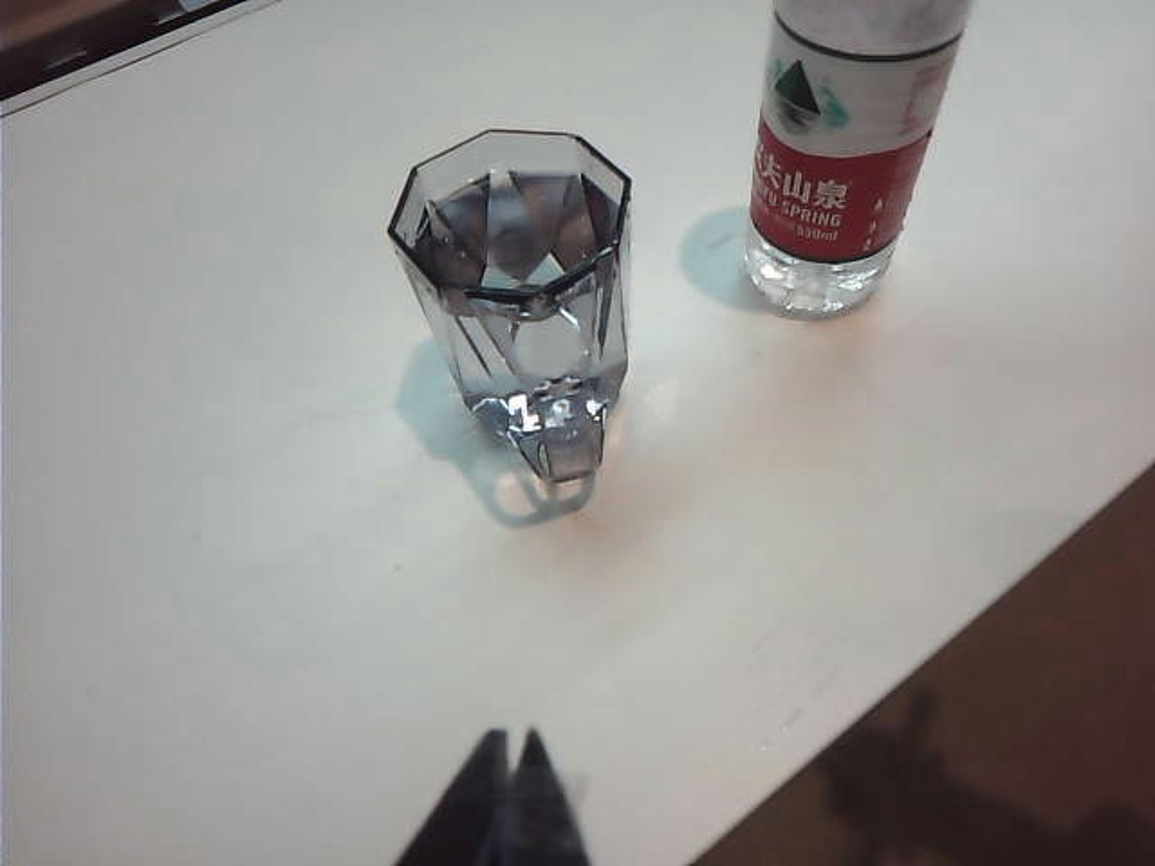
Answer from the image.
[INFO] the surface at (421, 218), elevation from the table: 9 cm
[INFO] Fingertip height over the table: 18 cm
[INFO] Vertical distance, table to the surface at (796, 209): 6 cm
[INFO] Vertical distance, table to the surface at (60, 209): 0 cm
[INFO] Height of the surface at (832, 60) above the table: 12 cm
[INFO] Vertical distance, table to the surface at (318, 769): 0 cm
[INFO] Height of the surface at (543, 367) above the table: 7 cm
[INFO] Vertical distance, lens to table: 28 cm
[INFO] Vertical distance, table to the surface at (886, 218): 6 cm
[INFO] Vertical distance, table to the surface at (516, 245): 6 cm
